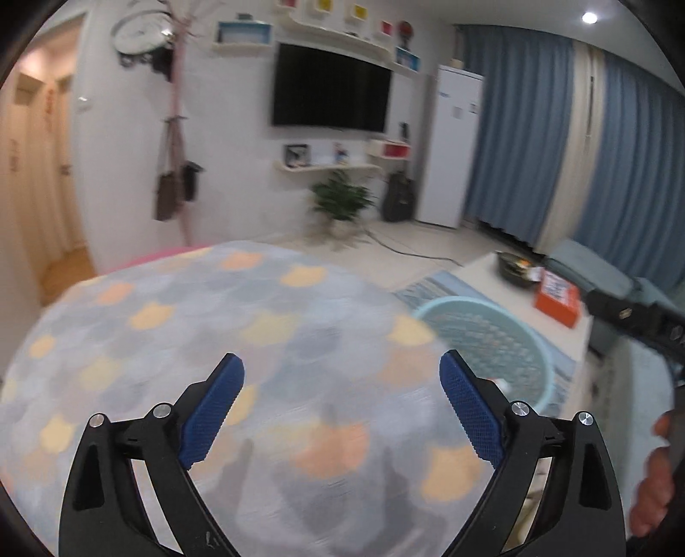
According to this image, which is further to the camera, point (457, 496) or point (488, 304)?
point (488, 304)

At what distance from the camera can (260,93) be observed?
4.349 ft

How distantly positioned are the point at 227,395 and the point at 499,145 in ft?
9.669

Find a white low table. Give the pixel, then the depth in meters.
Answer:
(484, 274), 1.072 meters

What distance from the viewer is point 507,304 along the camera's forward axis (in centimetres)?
89.3

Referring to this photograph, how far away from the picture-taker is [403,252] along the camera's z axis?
2056 mm

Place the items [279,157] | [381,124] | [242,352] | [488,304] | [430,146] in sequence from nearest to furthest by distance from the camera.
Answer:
[242,352] < [488,304] < [279,157] < [381,124] < [430,146]

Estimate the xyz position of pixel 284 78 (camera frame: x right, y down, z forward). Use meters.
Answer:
(-0.380, -1.341, 1.302)

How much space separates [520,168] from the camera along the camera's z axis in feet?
6.630

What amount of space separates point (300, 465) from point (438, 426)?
11.1cm

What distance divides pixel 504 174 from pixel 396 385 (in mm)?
2835

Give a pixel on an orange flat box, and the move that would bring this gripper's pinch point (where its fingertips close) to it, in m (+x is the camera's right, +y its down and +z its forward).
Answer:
(557, 296), offset (0.916, 0.017, 0.720)

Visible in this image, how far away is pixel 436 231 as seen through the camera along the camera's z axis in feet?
8.397

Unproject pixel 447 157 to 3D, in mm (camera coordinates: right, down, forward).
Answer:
(1007, -1230, 2198)

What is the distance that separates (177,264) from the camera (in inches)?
12.79

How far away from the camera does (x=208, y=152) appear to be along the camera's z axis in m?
1.346

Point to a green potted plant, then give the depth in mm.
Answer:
(341, 204), 1924 mm

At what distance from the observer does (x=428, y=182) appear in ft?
7.822

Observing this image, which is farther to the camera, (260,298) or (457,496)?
(260,298)

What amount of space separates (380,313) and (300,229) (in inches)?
75.16

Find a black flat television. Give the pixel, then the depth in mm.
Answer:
(332,97), 1573 mm

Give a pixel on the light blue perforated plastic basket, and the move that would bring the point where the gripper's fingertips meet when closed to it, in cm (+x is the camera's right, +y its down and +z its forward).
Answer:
(492, 339), offset (29.9, 7.5, 32.6)
